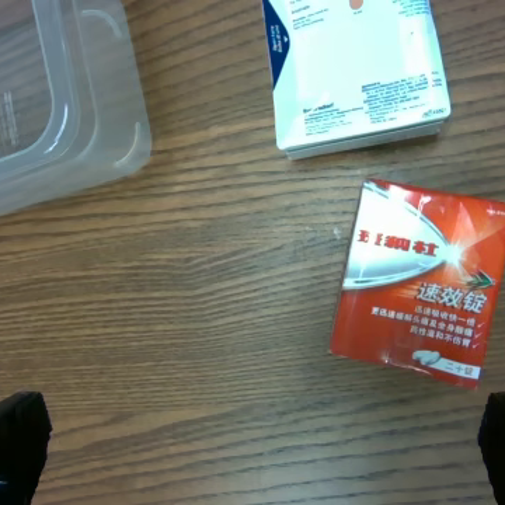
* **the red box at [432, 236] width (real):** 0.07 m.
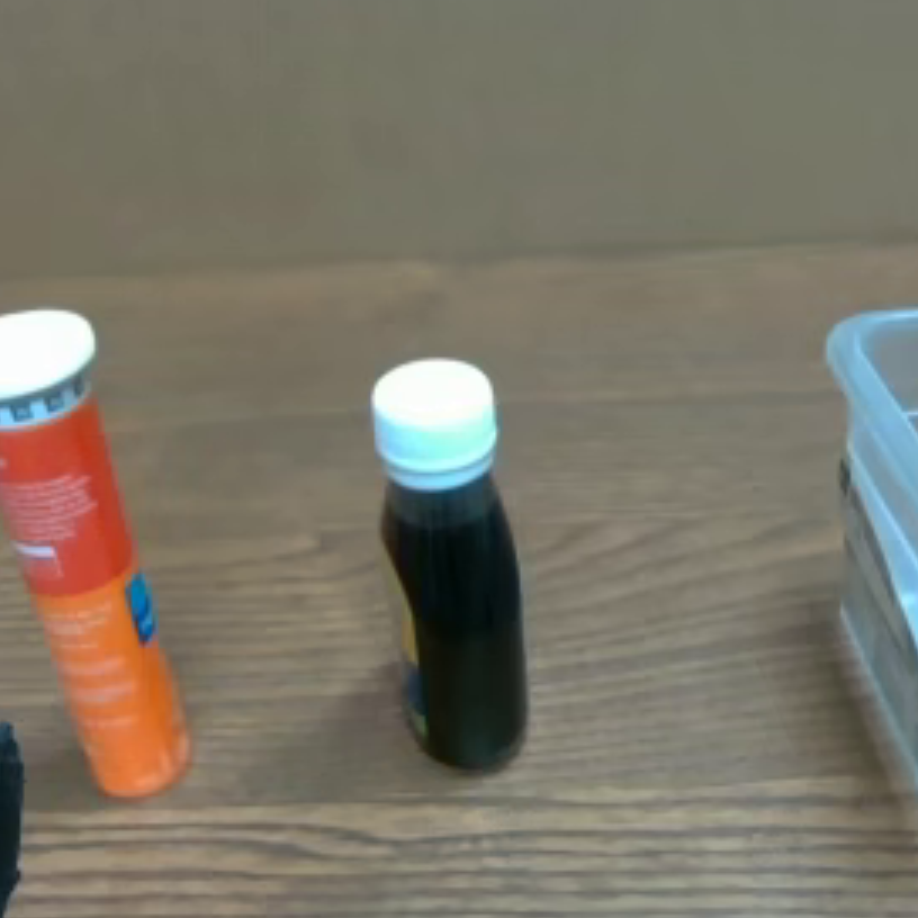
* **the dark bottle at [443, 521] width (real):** 0.03 m.
